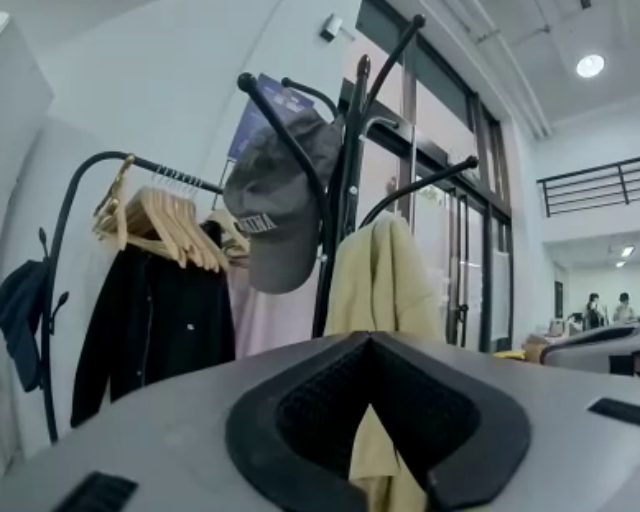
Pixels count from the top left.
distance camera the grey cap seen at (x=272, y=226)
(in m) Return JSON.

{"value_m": 0.318}

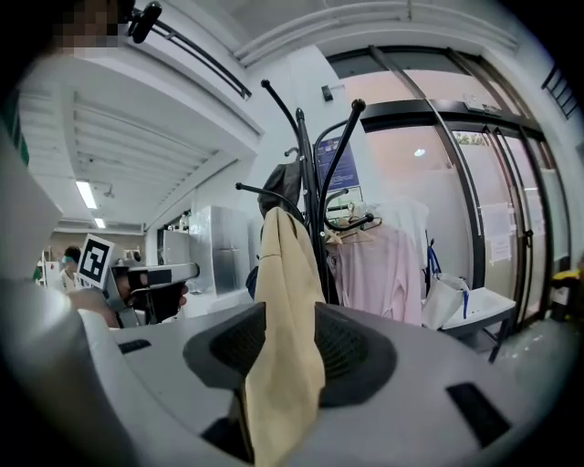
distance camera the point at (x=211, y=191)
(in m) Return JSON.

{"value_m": 1.664}

